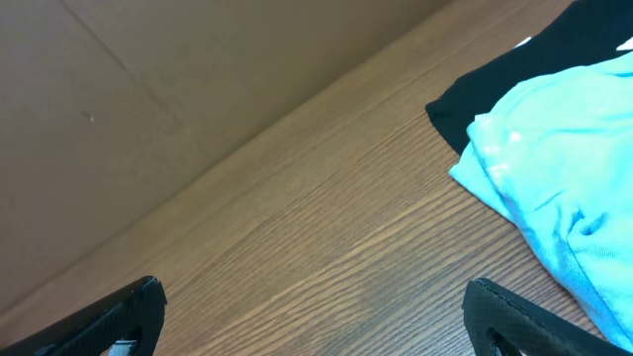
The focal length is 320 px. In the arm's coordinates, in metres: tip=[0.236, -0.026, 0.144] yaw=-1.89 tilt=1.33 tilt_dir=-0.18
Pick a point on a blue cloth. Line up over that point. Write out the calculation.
Blue cloth: pixel (544, 166)
Going straight down, the gripper lands: below the image
Error right in the image ≈ 0.118 m
Error up in the image ≈ 0.135 m
Image right, in the arm's axes = (cos(yaw), sin(yaw)) = (cos(-1.89), sin(-1.89)) = (-0.314, -0.949)
Image up, in the arm's axes = (-sin(yaw), cos(yaw)) = (0.949, -0.314)
Move = error right × image right + error up × image up = 0.118 × (-0.314, -0.949) + 0.135 × (0.949, -0.314) = (0.091, -0.154) m
Target = tip + move = (0.236, -0.026) + (0.091, -0.154) = (0.327, -0.180) m
Length of the move = √(0.091² + (-0.154)²) = 0.179 m
Already lined up (within 0.02 m)? 0.179 ≥ 0.02, so no
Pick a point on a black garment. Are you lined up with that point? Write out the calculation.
Black garment: pixel (579, 41)
Going straight down, the gripper lands: below the image
Error right in the image ≈ 0.233 m
Error up in the image ≈ 0.305 m
Image right, in the arm's axes = (cos(yaw), sin(yaw)) = (cos(-1.89), sin(-1.89)) = (-0.314, -0.949)
Image up, in the arm's axes = (-sin(yaw), cos(yaw)) = (0.949, -0.314)
Move = error right × image right + error up × image up = 0.233 × (-0.314, -0.949) + 0.305 × (0.949, -0.314) = (0.216, -0.317) m
Target = tip + move = (0.236, -0.026) + (0.216, -0.317) = (0.452, -0.343) m
Length of the move = √(0.216² + (-0.317)²) = 0.384 m
Lined up (within 0.02 m)? 0.384 ≥ 0.02, so no
